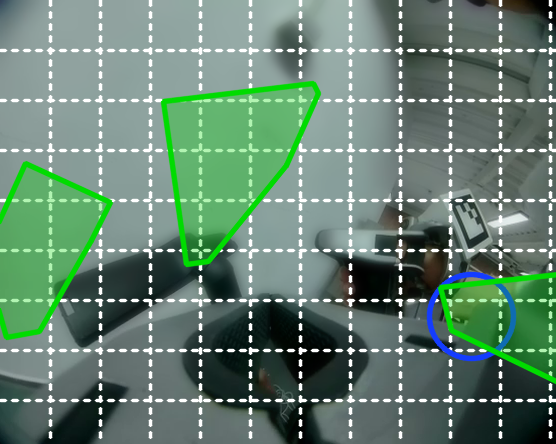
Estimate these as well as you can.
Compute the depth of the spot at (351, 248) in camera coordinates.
Looks like 12 cm.
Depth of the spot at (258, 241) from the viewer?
It's about 42 cm away.
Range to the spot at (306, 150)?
I'd estimate 40 cm.
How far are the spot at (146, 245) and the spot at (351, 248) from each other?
Around 32 cm, point to point.
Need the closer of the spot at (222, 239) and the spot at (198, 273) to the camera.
The spot at (198, 273) is in front.
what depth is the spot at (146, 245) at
Its depth is about 22 cm.
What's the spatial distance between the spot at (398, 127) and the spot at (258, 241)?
154 cm or so.
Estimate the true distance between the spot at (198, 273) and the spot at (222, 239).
That's roughly 13 cm.
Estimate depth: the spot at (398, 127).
It's 102 cm away.
